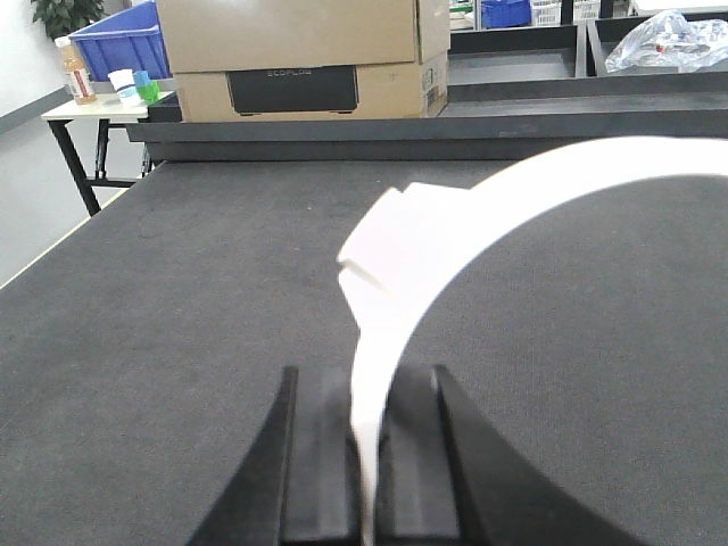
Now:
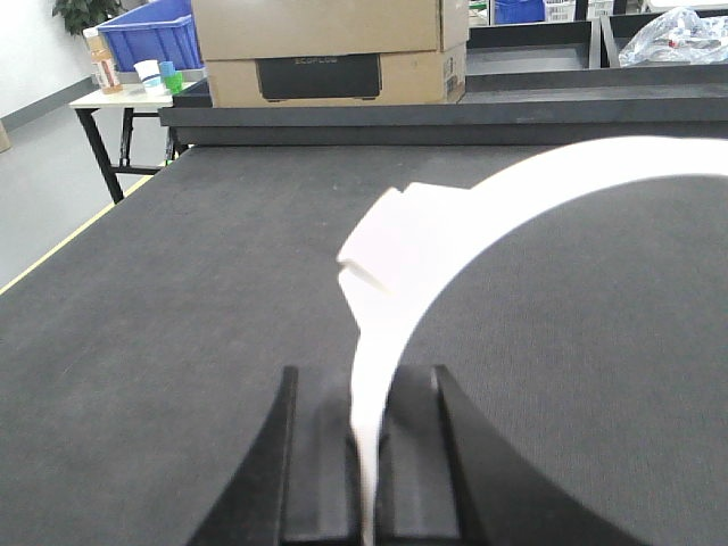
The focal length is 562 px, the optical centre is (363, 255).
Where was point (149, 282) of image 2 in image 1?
[106, 317]
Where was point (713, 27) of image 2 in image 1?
[701, 32]
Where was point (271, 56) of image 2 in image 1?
[242, 68]
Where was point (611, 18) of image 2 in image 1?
[597, 22]
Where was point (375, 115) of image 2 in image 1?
[353, 129]
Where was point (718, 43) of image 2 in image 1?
[706, 48]
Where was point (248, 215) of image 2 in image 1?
[216, 239]
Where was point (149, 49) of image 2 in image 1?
[124, 58]
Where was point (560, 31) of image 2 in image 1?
[545, 35]
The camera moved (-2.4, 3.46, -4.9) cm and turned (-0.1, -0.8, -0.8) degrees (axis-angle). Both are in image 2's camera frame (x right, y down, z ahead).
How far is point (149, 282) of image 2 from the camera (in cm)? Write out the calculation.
In image 1: (106, 317)
Lens distortion: small
With the camera's turn undone = (106, 317) rotated by (0.1, 0.8, 0.8) degrees = (115, 312)
Parallax in x = 115 - 149 = -34 px
Pixels from centre = 115 - 363 = -248 px
Depth = (focal length * move right - pixels from centre * move ahead) / parallax = (562 * (-2.4) - (-248) * (-4.9)) / (-34) = (-1348.8 - 1215.2) / (-34) = -2564 / (-34) = 75.4 cm
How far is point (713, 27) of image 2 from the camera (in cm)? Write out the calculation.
In image 1: (701, 32)
Lens distortion: small
With the camera's turn undone = (701, 32) rotated by (0.1, 0.8, 0.8) degrees = (715, 34)
Parallax in y = 34 - 27 = 7 px, too small to triangulate
Estimated depth: about 144.1 cm
